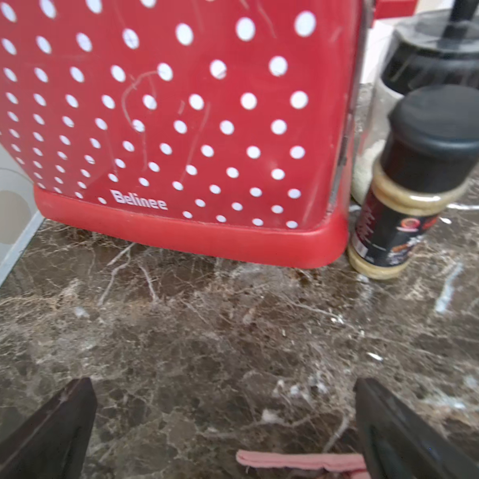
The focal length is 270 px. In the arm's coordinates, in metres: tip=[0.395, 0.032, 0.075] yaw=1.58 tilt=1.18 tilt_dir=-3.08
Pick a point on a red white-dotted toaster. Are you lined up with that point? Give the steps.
Red white-dotted toaster: pixel (174, 124)
Spot straight below the gripper: (239, 421)
Offset right in the image: about -0.017 m
Offset up in the image: about 0.102 m
Image right, in the arm's axes = (cos(yaw), sin(yaw)) = (cos(1.58), sin(1.58)) = (-0.009, 1.000)
Image up, in the arm's axes = (-sin(yaw), cos(yaw)) = (-1.000, -0.009)
Move = offset right * image right + offset up * image up = -0.017 * (-0.009, 1.000) + 0.102 * (-1.000, -0.009) = (-0.102, -0.018) m
New position = tip + move = (0.395, 0.032) + (-0.102, -0.018) = (0.293, 0.014) m
Distance to move = sqrt((-0.102)^2 + (-0.018)^2) = 0.104 m
Lined up (within 0.02 m)? 0.104 >= 0.02, so no
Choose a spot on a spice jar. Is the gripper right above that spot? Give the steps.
Spice jar: pixel (414, 185)
Spot straight below the gripper: (239, 421)
Offset right in the image: about 0.089 m
Offset up in the image: about 0.069 m
Image right, in the arm's axes = (cos(yaw), sin(yaw)) = (cos(1.58), sin(1.58)) = (-0.009, 1.000)
Image up, in the arm's axes = (-sin(yaw), cos(yaw)) = (-1.000, -0.009)
Move = offset right * image right + offset up * image up = 0.089 * (-0.009, 1.000) + 0.069 * (-1.000, -0.009) = (-0.070, 0.088) m
New position = tip + move = (0.395, 0.032) + (-0.070, 0.088) = (0.325, 0.120) m
Distance to move = sqrt((-0.070)^2 + 0.088^2) = 0.112 m
Lined up (within 0.02 m)? 0.112 >= 0.02, so no
